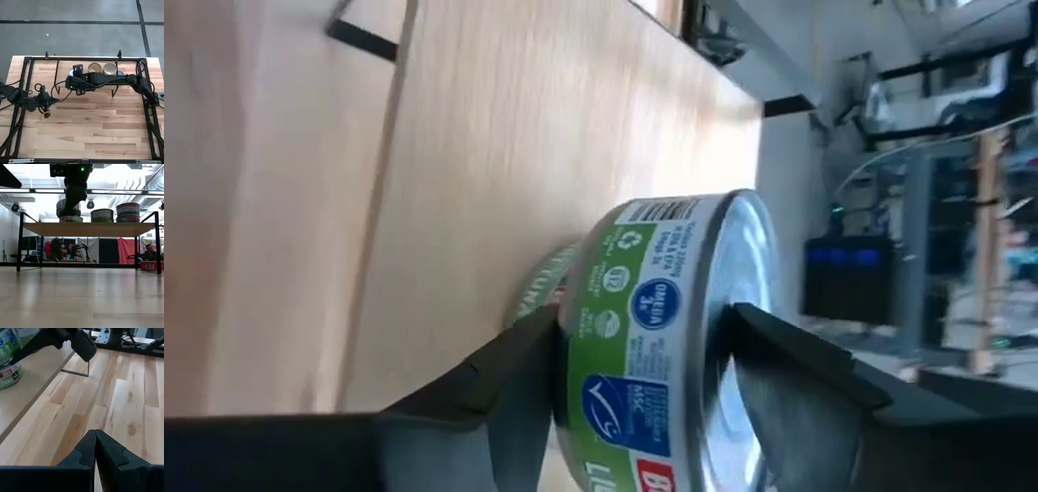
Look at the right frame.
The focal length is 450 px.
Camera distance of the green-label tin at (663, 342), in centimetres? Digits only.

8.4

